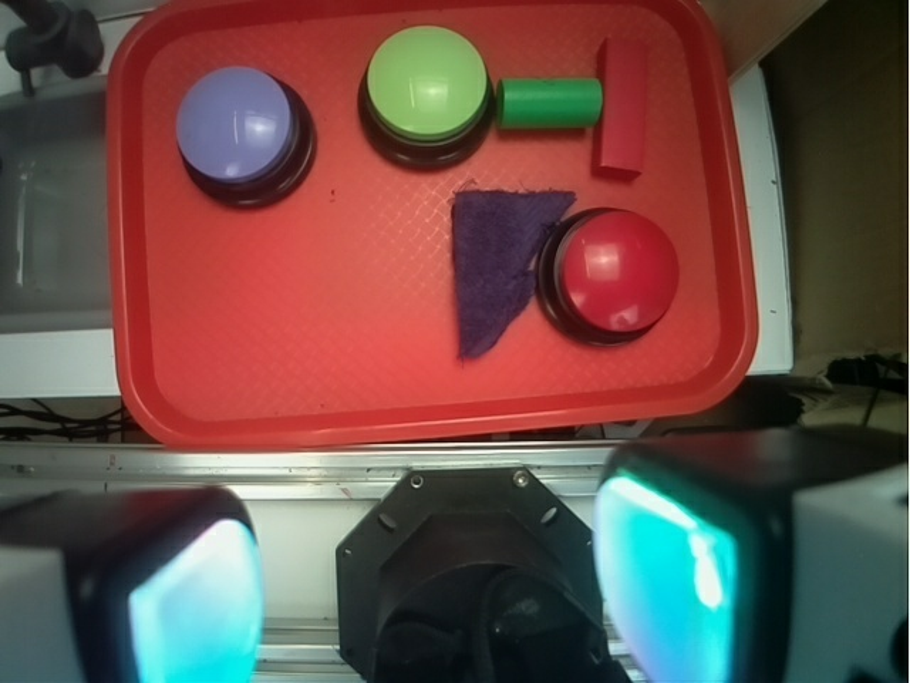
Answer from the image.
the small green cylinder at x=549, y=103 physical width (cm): 3.1
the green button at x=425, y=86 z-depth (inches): 10.8
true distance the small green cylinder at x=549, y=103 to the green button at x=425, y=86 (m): 0.078
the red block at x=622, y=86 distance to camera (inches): 11.6
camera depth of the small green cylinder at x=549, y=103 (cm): 28.6
